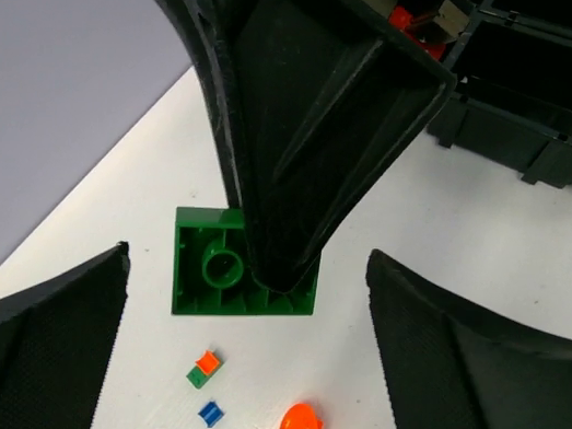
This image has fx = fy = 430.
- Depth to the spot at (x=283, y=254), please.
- approx. 0.135m
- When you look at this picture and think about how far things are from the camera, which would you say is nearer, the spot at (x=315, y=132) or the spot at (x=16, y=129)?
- the spot at (x=315, y=132)
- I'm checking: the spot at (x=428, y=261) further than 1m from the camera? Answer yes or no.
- no
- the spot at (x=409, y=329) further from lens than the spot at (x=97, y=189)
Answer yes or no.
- no
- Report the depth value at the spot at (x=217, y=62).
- approx. 0.110m
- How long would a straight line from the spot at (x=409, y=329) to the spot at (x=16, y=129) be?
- approx. 0.467m
